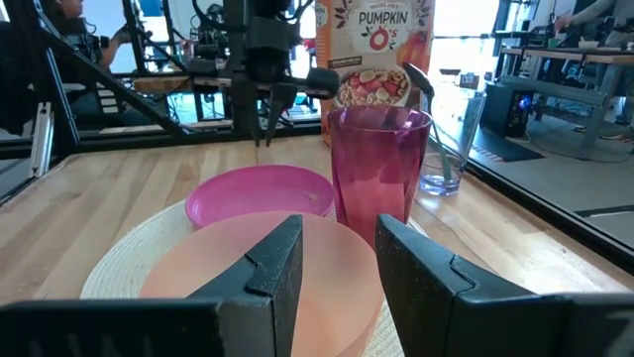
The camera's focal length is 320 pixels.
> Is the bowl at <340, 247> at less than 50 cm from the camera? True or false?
True
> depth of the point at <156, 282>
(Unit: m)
0.234 m
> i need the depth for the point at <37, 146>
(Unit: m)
0.566 m
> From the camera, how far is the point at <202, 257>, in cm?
27.2 cm
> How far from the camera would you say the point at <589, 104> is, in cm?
271.8 cm
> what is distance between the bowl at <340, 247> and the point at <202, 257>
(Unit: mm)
117 mm
